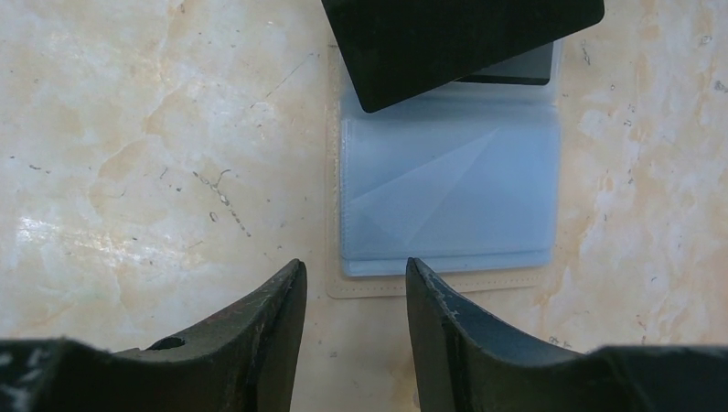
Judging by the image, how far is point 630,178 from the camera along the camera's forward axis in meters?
0.193

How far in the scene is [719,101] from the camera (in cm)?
19.8

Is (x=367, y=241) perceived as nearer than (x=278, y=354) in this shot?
No

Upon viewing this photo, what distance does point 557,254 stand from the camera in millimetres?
189

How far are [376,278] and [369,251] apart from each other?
19 millimetres

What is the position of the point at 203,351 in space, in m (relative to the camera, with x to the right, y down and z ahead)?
(-0.027, 0.025, 0.067)

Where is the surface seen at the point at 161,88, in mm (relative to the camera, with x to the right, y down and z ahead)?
(-74, -43, 145)

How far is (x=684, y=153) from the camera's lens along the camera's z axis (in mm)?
198

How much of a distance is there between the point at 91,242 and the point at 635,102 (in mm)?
243

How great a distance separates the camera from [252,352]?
0.247ft

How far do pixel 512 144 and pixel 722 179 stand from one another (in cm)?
13.2

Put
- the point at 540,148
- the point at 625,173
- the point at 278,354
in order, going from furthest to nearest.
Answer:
the point at 625,173 → the point at 540,148 → the point at 278,354

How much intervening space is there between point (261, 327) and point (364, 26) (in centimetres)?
9.0

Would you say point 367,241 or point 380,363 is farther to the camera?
point 380,363

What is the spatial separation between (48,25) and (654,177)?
0.867 ft

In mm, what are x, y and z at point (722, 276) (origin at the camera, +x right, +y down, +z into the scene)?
(198, 39, 214)

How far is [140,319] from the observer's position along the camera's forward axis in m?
0.153

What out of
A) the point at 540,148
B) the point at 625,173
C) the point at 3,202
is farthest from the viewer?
the point at 625,173

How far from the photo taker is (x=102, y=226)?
0.480ft

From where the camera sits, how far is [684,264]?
0.207 meters

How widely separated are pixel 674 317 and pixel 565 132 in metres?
0.124

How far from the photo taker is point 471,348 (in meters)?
0.070

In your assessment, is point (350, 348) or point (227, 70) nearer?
point (227, 70)
